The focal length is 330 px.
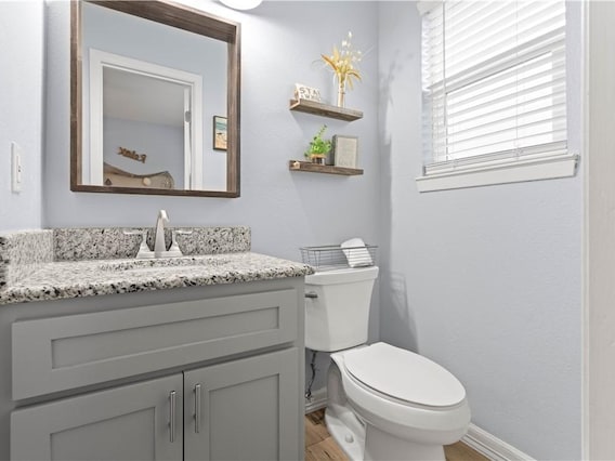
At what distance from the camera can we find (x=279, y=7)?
5.39 feet

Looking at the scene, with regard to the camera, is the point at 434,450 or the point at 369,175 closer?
the point at 434,450

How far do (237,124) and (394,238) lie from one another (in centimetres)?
105

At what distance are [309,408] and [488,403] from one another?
84cm

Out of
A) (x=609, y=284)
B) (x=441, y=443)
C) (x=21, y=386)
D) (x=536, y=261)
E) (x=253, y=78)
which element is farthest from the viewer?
(x=253, y=78)

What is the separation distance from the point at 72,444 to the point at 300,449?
0.63 metres

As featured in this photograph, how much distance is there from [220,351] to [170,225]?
0.67 metres

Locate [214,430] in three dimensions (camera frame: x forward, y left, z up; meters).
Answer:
(0.91, 0.25, -0.55)

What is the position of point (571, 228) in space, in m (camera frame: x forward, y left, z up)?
(1.18, -0.92, 0.01)

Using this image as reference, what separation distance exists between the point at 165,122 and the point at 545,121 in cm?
149

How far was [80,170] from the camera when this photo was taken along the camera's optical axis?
1218 millimetres

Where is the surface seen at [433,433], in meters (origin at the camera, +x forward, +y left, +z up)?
(1.04, -0.39, -0.63)

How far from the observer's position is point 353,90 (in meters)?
1.90

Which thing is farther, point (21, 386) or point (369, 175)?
point (369, 175)

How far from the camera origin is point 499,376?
1.41 metres

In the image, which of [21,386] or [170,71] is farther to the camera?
[170,71]

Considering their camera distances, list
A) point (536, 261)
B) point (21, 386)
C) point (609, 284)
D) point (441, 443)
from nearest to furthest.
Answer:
point (609, 284) → point (21, 386) → point (441, 443) → point (536, 261)

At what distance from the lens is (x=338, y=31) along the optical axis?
1.85m

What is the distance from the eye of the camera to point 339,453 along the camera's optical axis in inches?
56.8

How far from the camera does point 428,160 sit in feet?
5.64

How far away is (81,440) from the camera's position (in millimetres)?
752

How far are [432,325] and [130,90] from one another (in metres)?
1.73

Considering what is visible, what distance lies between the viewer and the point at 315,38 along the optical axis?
1762mm
